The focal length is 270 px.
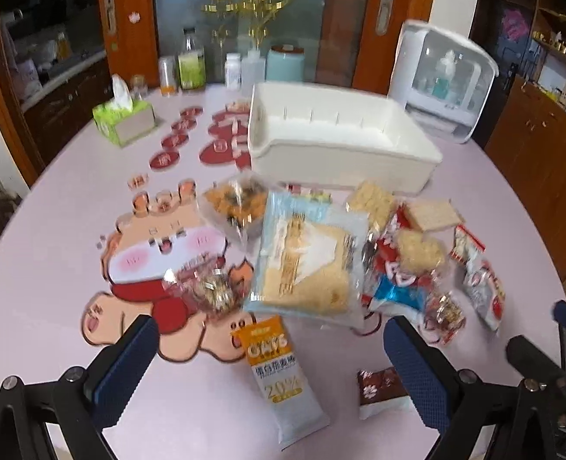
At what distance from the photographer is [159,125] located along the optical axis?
20.56 inches

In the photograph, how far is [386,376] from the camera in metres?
0.23

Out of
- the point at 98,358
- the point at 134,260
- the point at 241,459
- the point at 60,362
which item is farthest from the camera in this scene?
the point at 134,260

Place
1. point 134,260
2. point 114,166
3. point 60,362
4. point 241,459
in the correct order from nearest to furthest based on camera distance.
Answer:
point 241,459 → point 60,362 → point 134,260 → point 114,166

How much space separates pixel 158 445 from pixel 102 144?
0.57m

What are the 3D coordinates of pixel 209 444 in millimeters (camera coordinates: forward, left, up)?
(180, 64, -196)

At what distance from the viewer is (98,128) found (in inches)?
19.08

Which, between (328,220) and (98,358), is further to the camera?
(328,220)

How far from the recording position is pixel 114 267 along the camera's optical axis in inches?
11.36

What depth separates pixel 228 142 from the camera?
0.48 metres

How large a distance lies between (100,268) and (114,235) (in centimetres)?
5.6

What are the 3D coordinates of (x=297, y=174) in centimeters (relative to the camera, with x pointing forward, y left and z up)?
(39.5, -2.1, 8.4)

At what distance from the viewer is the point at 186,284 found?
26.2 centimetres

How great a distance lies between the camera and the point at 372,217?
348 millimetres

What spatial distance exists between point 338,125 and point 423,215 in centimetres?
29.6

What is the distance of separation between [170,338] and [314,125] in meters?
0.50

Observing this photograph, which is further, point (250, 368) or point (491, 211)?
point (491, 211)

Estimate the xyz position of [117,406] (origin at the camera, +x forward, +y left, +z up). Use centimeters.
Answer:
(6.0, 5.3, -5.7)

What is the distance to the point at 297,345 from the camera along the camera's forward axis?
255 millimetres

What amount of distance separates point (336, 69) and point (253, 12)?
305 millimetres

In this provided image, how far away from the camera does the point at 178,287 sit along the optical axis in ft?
0.86

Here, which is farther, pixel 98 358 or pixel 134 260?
pixel 134 260

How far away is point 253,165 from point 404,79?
495mm
